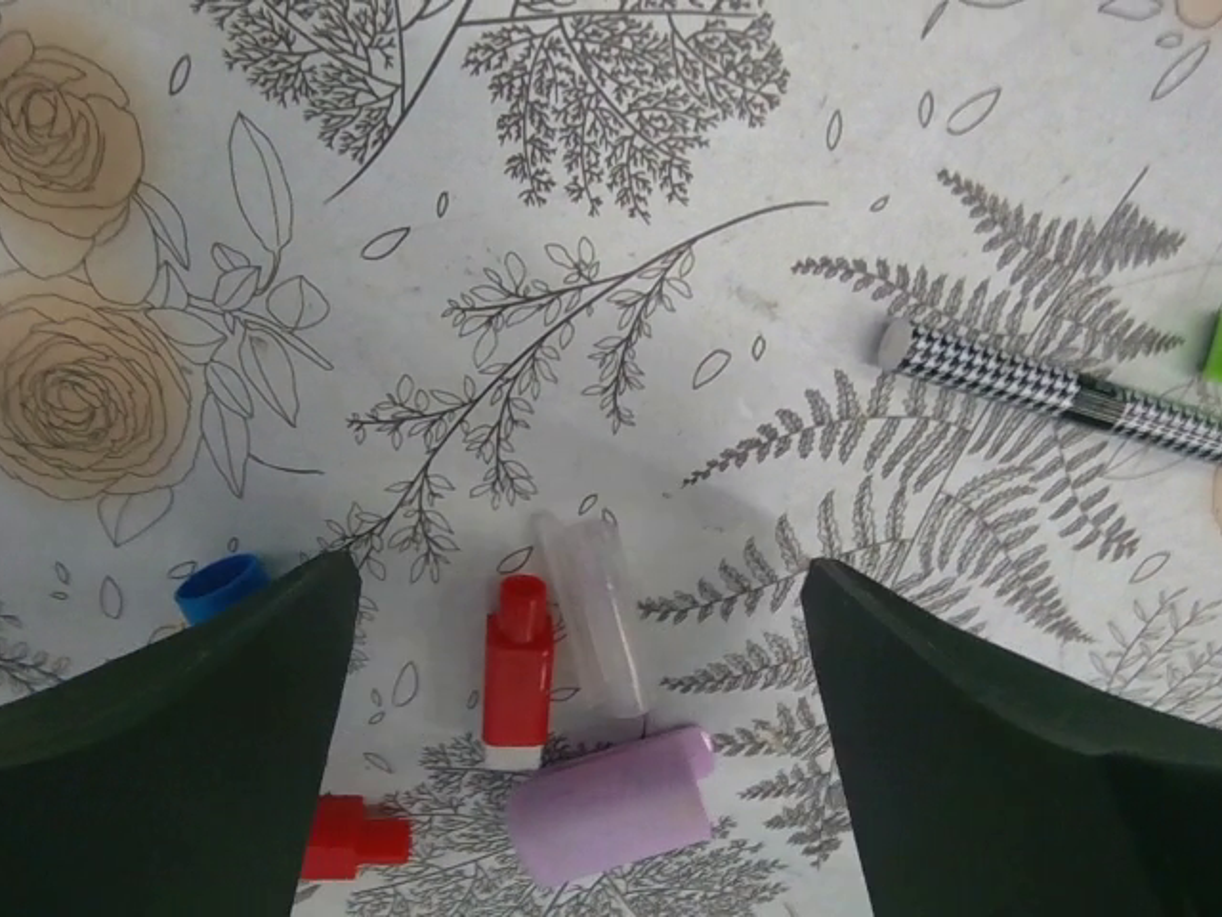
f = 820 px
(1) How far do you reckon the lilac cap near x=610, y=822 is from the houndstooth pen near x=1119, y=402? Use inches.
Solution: about 4.9 inches
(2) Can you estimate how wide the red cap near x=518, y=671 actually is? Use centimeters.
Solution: about 1.3 centimeters
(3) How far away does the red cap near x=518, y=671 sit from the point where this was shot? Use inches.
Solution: about 6.1 inches
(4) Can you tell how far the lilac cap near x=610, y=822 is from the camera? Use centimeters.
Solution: about 16.1 centimeters
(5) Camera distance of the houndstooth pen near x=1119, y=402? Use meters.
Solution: about 0.148 meters
